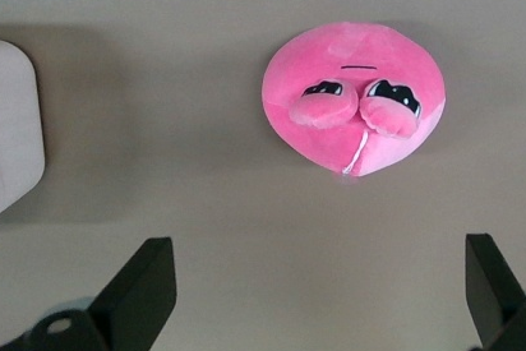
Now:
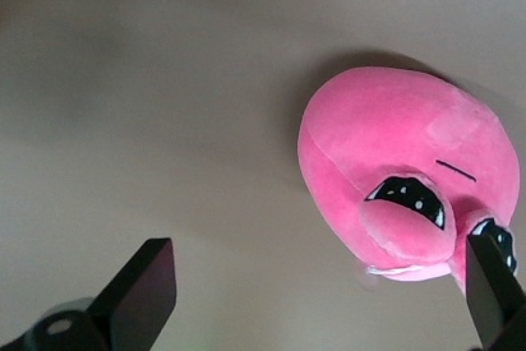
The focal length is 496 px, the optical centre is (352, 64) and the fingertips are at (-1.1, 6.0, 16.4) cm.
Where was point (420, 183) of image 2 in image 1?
[328, 81]
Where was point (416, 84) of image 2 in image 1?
[316, 31]
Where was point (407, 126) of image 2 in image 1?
[313, 56]
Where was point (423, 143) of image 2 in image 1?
[327, 61]
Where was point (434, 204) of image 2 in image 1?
[334, 86]
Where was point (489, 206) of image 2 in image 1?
[393, 79]
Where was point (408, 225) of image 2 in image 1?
[313, 101]
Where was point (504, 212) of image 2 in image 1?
[415, 84]
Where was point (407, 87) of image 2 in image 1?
[310, 35]
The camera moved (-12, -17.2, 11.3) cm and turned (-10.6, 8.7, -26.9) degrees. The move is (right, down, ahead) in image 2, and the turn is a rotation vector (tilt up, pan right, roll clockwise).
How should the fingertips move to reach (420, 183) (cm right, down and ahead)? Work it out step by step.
Match in image 1: (328, 81)
Lens distortion: small
Without the rotation = (328, 81) rotated by (10.6, -8.7, 26.9) degrees = (270, -40)
Shift in y = -40 - 183 = -223 px
Pixels from centre = -40 - 64 = -104 px
Depth = (focal length × move down - pixels from centre × move ahead) / shift = (496 × (-17.2) - (-104) × 11.3) / (-223) = (-8531.2 - (-1175.2)) / (-223) = -7356 / (-223) = 33.0 cm
Right of the camera = (x - centre x) × depth / focal length = (420 - 352) × 33.0 / 496 = 4.5 cm
Down from the camera = (y - centre y) × depth / focal length = (183 - 64) × 33.0 / 496 = 7.9 cm
From the fingertips = (right, down, depth) - fingertips = (4.5, 7.9, 33.0) - (-1.1, 6.0, 16.4) = (5.6, 1.9, 16.6) cm
Would the fingertips close on that exact spot? no
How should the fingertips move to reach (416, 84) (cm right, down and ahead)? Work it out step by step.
Match in image 1: (316, 31)
Lens distortion: small
Without the rotation = (316, 31) rotated by (10.6, -8.7, 26.9) degrees = (281, -93)
Shift in y = -93 - 84 = -177 px
Pixels from centre = -93 - 64 = -157 px
Depth = (focal length × move down - pixels from centre × move ahead) / shift = (496 × (-17.2) - (-157) × 11.3) / (-177) = (-8531.2 - (-1774.1)) / (-177) = -6757.1 / (-177) = 38.2 cm
Right of the camera = (x - centre x) × depth / focal length = (416 - 352) × 38.2 / 496 = 4.9 cm
Down from the camera = (y - centre y) × depth / focal length = (84 - 64) × 38.2 / 496 = 1.5 cm
From the fingertips = (right, down, depth) - fingertips = (4.9, 1.5, 38.2) - (-1.1, 6.0, 16.4) = (6.0, -4.5, 21.8) cm
Would the fingertips close on that exact spot? no
